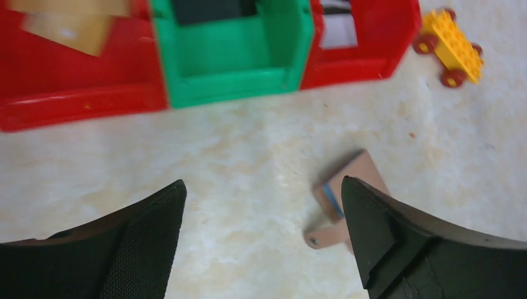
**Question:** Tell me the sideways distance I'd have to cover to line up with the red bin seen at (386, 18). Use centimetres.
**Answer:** 12.5cm to the right

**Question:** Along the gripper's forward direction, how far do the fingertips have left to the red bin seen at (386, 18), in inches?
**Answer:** Around 8.1in

